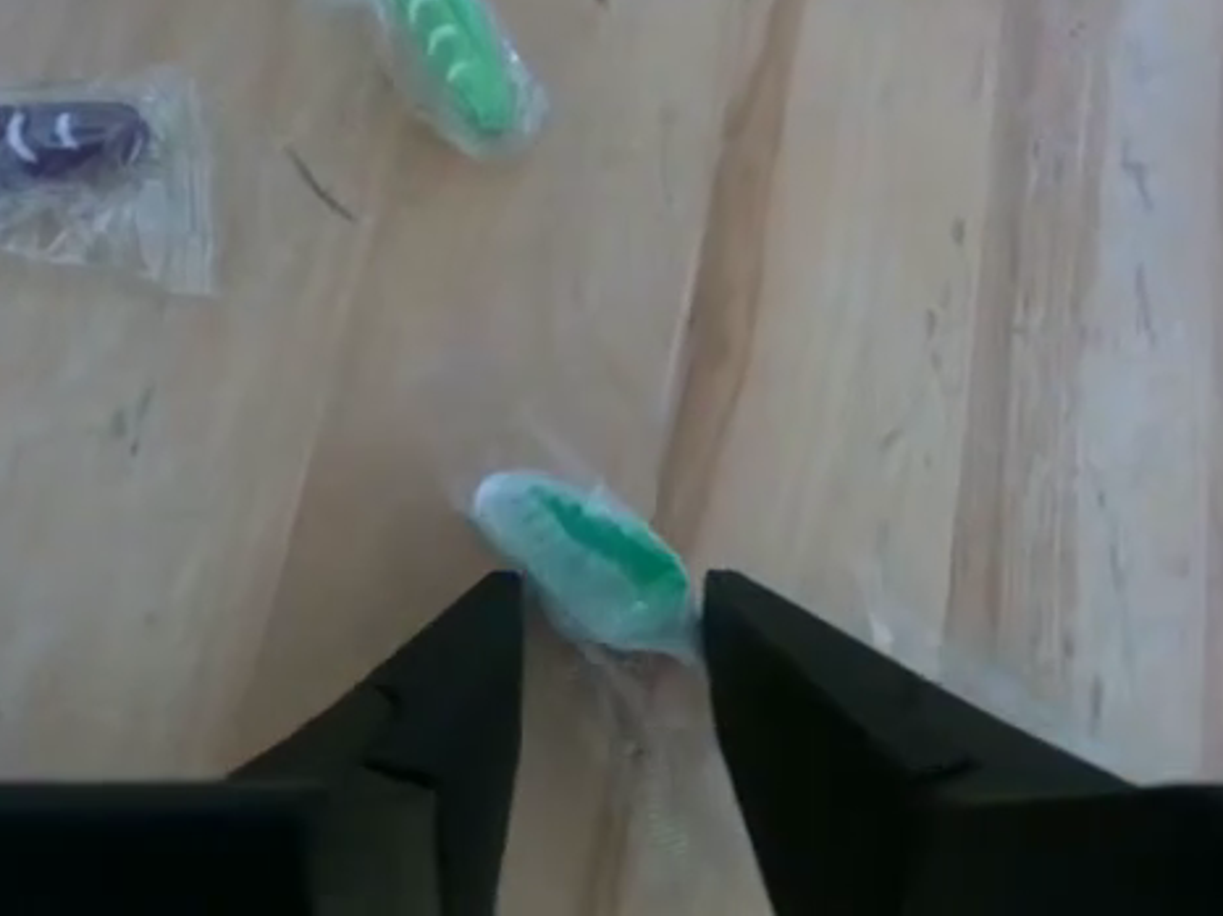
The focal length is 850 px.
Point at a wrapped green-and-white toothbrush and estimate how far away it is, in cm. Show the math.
Position in the image: (586, 555)
Edges: (552, 478), (710, 861)
Span in the image = √((710 - 552)² + (861 - 478)²) = 414 px
Actual span ≈ 5.1 cm
Distance = focal length · actual span / span in the image = 850 · 5.1 / 414 = 10.5 cm
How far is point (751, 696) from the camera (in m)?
0.086
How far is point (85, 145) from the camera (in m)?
0.099
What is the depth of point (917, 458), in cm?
11.8
